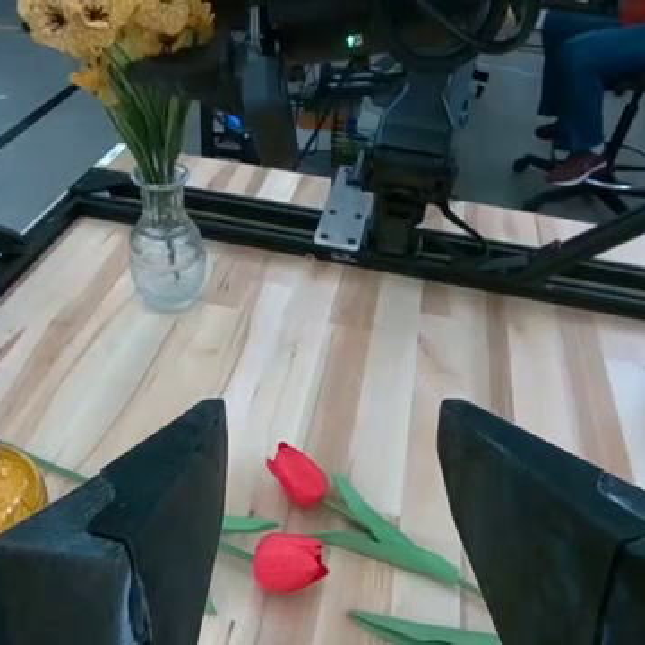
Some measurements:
> would the red tulip at (287, 556) be more than 80mm across
Write 1 for yes and 0 for no.
0
